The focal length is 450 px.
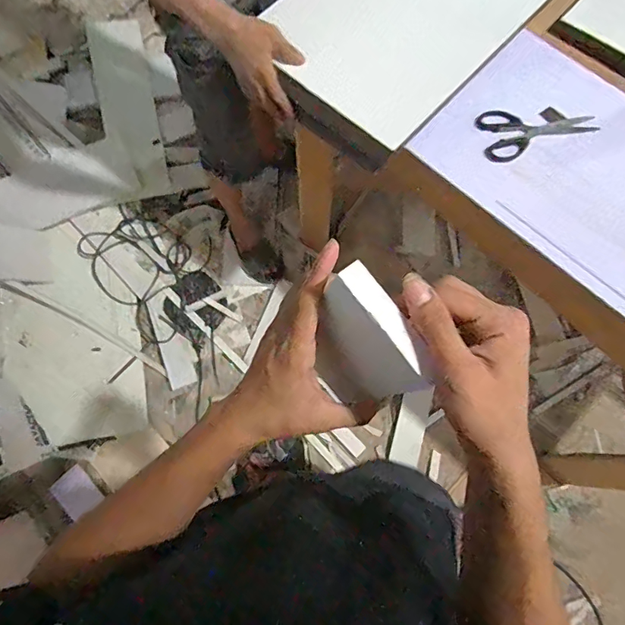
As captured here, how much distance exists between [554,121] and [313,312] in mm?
702

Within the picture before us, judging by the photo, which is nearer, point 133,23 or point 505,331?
point 505,331

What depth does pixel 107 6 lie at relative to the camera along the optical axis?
5.620 feet

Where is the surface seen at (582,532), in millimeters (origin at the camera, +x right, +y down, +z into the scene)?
(950, 776, 1585)

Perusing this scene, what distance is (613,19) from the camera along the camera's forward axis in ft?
2.704

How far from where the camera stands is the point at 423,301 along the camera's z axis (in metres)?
0.272

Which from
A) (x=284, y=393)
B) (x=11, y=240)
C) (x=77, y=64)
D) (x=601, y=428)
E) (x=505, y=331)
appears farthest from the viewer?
(x=77, y=64)

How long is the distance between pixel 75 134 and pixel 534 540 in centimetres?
184.0

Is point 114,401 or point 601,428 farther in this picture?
point 114,401

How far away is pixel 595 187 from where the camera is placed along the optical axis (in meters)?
0.772

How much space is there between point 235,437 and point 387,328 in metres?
0.153

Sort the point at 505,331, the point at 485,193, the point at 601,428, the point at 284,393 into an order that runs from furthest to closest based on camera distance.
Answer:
the point at 601,428, the point at 485,193, the point at 284,393, the point at 505,331

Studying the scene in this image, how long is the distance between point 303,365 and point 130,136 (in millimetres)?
1578

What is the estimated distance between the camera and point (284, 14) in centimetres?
82.4

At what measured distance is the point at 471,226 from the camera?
4.875 ft

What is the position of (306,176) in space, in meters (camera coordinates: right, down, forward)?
(-0.017, -0.367, 1.212)

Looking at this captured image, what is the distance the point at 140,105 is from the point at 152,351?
0.881 m

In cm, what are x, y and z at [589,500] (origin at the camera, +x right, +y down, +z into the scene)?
(82.1, 55.6, 133.2)

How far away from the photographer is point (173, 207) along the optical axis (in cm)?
157.6

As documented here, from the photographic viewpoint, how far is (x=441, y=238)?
1.556 meters

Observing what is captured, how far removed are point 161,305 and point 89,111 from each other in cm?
76.5

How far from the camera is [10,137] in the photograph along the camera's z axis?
1.585 meters

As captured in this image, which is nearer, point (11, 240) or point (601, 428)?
point (601, 428)
